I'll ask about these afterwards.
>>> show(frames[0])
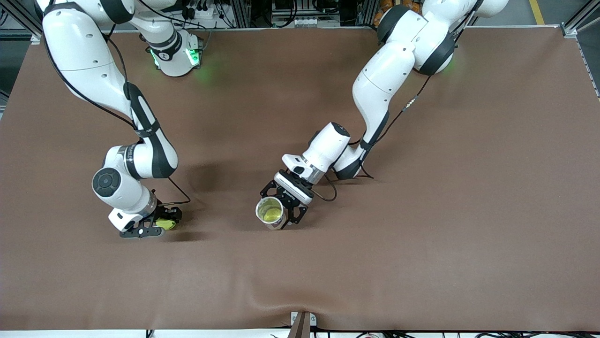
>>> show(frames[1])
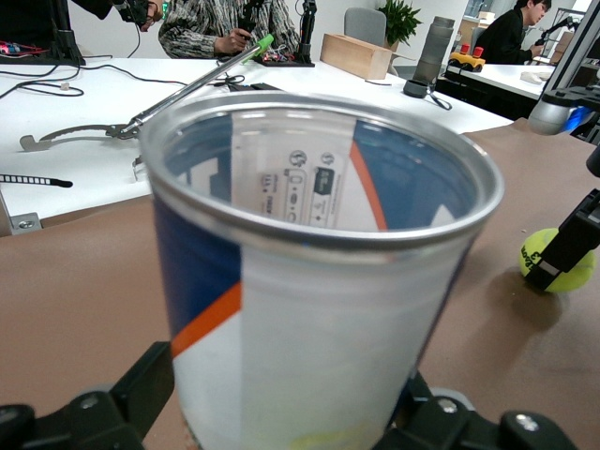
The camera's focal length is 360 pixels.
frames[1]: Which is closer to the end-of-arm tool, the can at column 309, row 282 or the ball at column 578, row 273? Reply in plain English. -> Between the can at column 309, row 282 and the ball at column 578, row 273, the end effector is closest to the can.
